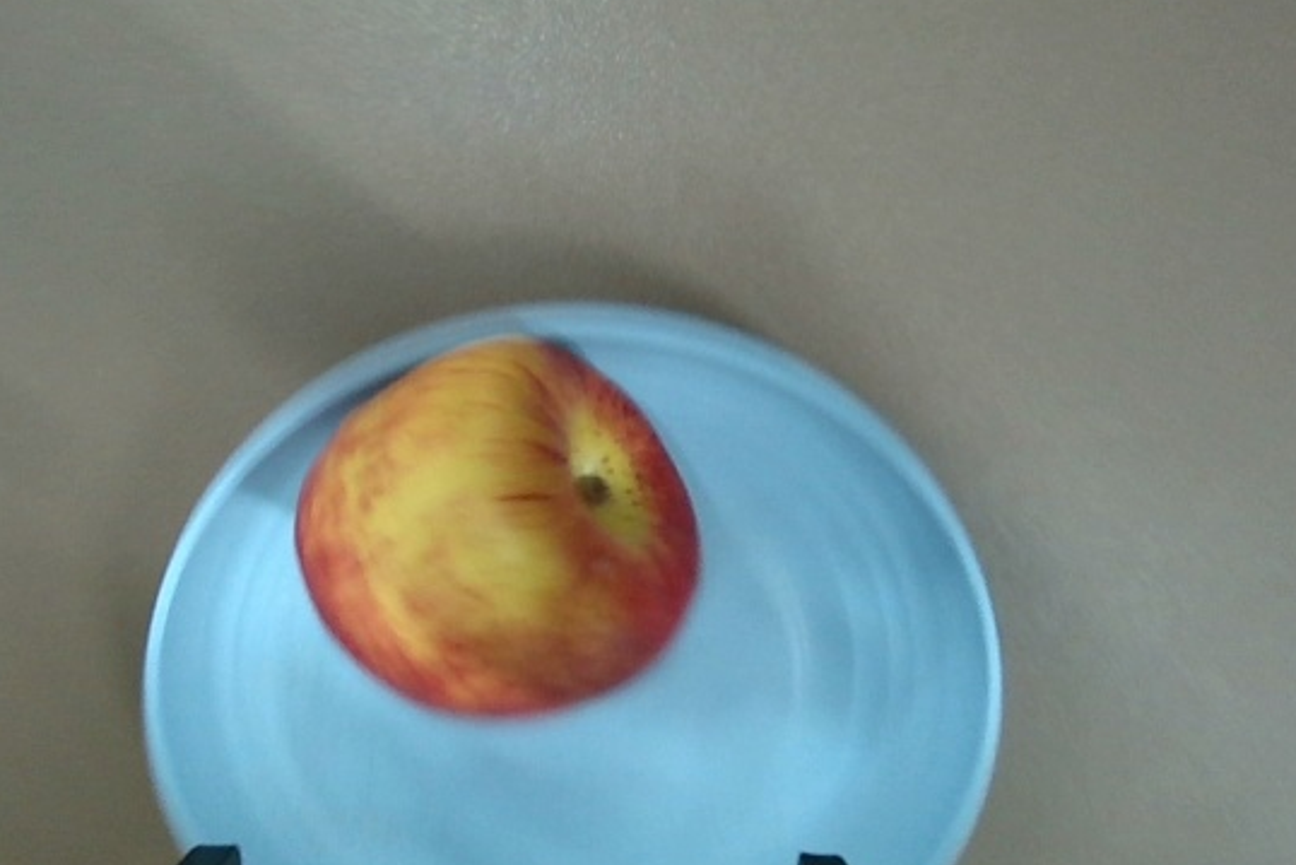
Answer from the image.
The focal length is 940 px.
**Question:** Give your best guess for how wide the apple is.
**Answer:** roughly 2.7 in

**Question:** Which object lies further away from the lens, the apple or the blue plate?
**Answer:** the blue plate

